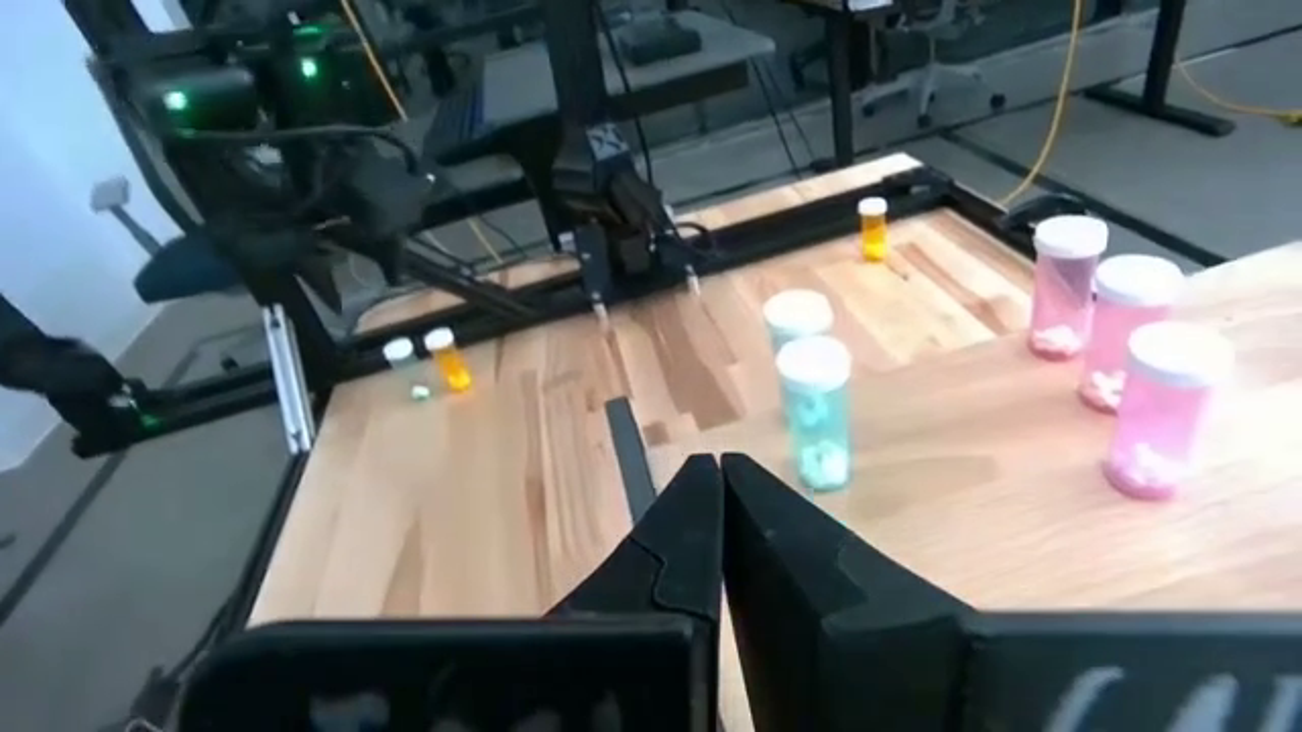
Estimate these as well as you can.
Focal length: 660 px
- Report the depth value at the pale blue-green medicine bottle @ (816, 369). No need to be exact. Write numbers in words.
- Twenty-four centimetres.
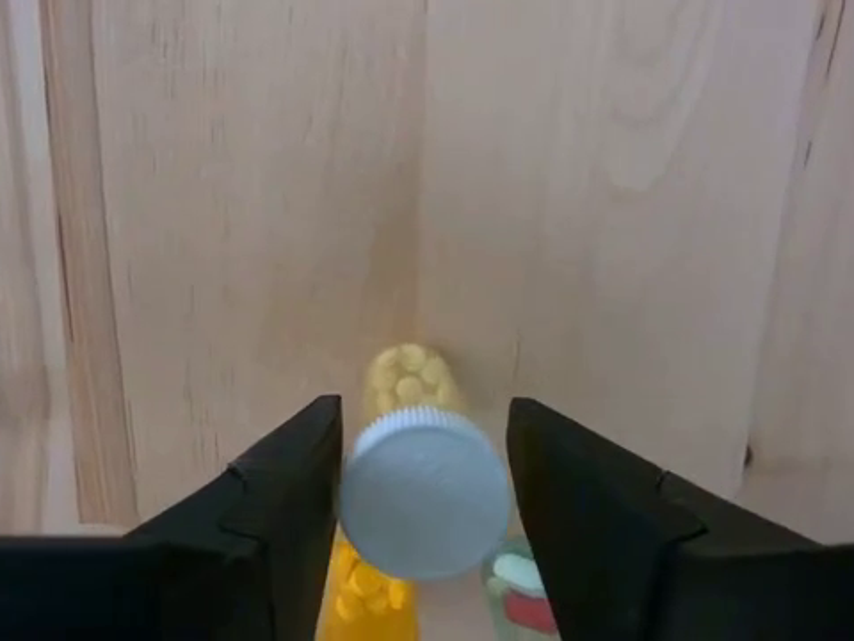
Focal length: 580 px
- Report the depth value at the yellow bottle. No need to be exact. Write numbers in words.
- Twelve centimetres.
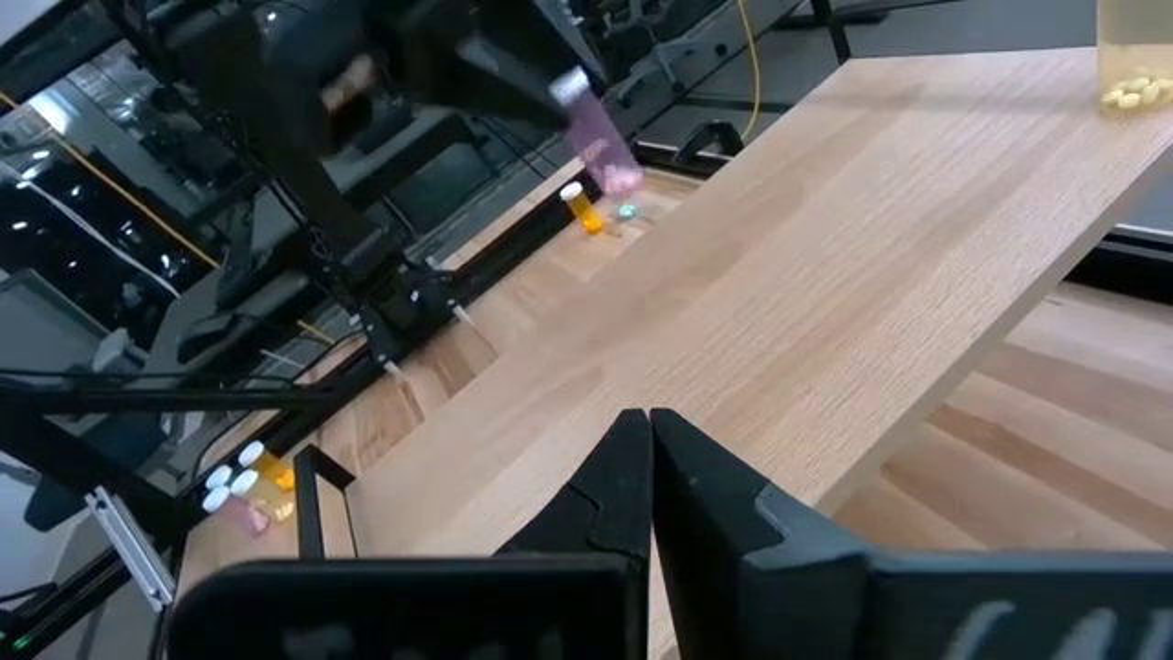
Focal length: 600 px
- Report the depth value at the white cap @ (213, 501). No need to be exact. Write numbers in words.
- Fifty-nine centimetres.
